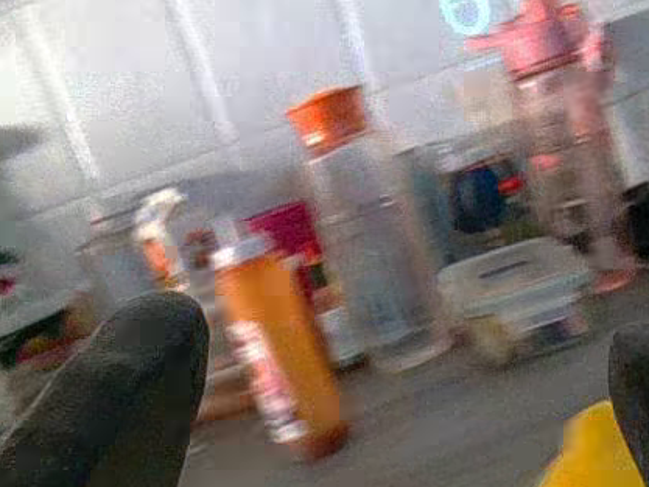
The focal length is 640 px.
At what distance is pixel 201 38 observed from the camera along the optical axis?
75.0cm

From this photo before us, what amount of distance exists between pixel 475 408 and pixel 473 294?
0.344 ft

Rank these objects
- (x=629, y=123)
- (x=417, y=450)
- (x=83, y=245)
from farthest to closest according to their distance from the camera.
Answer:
(x=83, y=245) → (x=629, y=123) → (x=417, y=450)

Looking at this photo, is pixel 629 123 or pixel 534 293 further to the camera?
pixel 629 123

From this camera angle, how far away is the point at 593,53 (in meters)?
0.545

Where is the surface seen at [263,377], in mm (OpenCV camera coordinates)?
(-42, 95, 442)

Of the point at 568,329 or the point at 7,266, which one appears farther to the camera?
the point at 7,266

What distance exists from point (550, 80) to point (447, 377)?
10.75 inches

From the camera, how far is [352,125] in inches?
20.79

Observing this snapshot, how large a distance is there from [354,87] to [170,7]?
328mm

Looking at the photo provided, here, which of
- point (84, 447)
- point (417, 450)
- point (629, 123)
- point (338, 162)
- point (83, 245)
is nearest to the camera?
point (84, 447)

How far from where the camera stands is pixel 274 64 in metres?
0.746

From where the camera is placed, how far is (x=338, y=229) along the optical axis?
22.12 inches

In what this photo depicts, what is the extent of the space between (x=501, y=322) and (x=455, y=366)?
2.99 inches

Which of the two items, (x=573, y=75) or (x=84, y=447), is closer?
(x=84, y=447)

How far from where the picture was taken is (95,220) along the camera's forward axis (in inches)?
31.39

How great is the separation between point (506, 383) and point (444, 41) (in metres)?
0.418

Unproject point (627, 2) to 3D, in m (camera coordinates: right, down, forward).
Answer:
(0.330, -0.262, 0.684)

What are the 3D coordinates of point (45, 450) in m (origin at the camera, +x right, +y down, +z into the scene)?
(-0.028, 0.021, 0.063)

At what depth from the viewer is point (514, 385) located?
17.96 inches

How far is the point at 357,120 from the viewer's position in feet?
1.735

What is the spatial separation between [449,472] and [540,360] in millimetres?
149

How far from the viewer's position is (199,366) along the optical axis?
3.80 inches
